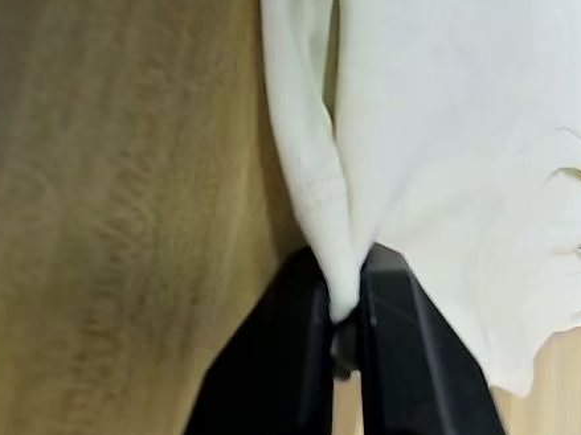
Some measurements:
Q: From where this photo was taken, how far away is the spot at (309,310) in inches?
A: 2.6
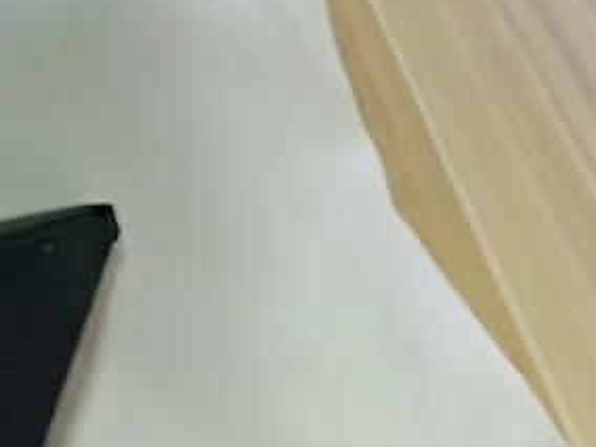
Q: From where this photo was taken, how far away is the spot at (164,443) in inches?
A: 4.6
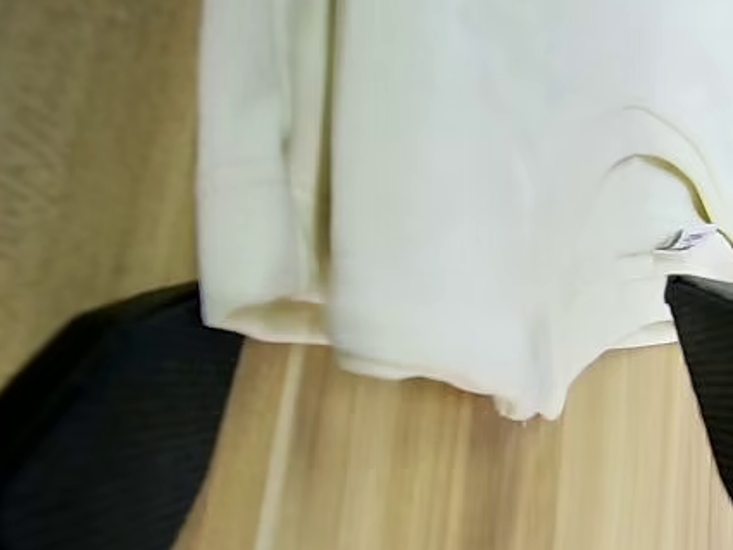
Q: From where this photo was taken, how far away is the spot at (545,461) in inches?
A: 6.8
